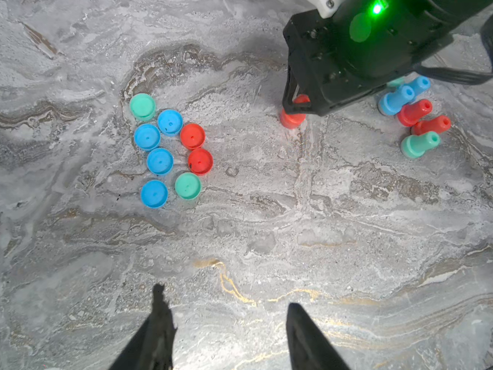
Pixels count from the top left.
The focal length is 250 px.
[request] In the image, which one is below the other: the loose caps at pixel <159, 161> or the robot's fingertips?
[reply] the robot's fingertips
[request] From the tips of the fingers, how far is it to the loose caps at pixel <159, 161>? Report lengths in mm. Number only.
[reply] 185
